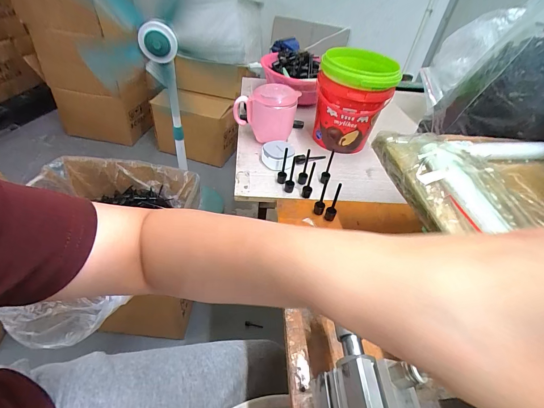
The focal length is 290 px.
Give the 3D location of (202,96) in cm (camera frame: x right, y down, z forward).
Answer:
(-38.0, -59.1, 157.7)

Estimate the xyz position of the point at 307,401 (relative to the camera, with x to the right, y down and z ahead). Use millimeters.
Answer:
(31, 173, 252)

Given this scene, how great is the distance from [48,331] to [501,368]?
0.719 meters

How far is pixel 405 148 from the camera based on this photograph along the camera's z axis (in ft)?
1.035

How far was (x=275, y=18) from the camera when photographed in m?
1.185

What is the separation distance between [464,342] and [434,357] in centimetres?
1.1

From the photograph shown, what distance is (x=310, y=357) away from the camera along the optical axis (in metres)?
0.278

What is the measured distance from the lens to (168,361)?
40.0 cm

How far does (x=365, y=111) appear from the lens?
1.596 feet

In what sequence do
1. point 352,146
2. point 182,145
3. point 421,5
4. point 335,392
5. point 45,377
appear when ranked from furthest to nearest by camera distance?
point 421,5
point 182,145
point 352,146
point 45,377
point 335,392

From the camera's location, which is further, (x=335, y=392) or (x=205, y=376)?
(x=205, y=376)

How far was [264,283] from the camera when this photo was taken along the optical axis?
145 millimetres

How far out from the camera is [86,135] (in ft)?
5.795

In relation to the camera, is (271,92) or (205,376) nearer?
(205,376)

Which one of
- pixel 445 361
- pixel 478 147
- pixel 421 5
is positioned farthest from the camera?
pixel 421 5

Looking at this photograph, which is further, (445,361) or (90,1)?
(90,1)

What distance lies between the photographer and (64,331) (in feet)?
1.856

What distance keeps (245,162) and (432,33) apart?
60.29 inches

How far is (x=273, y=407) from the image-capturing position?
0.394 meters

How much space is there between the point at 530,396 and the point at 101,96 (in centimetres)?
190.4

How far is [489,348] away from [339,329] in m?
0.158

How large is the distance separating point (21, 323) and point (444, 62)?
1030 millimetres

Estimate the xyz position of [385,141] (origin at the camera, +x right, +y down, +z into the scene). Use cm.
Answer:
(13.1, -7.1, 33.0)
